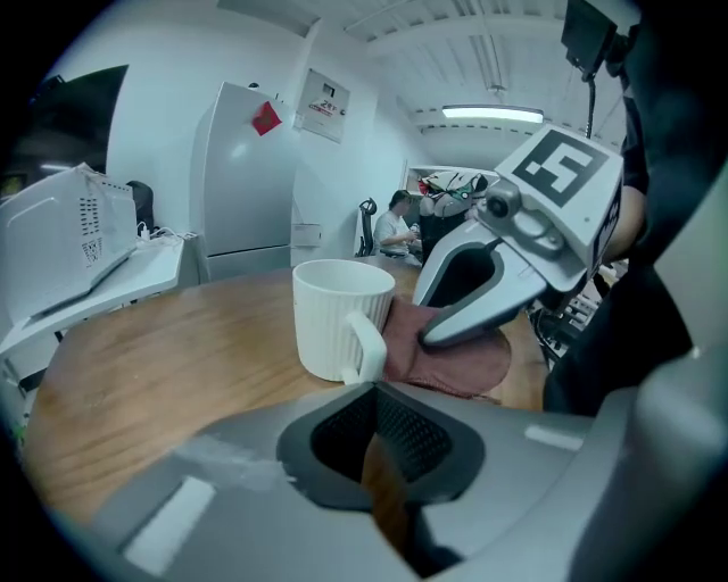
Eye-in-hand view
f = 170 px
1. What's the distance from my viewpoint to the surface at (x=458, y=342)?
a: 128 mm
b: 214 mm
a
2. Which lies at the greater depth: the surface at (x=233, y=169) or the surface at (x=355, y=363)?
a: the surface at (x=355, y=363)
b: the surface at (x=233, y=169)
b
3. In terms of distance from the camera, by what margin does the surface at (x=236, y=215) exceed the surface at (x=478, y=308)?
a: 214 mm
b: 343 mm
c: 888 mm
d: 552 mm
d
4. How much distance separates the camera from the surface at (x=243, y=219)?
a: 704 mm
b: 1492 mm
a
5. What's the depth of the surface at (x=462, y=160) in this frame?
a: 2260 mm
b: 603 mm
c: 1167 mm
a
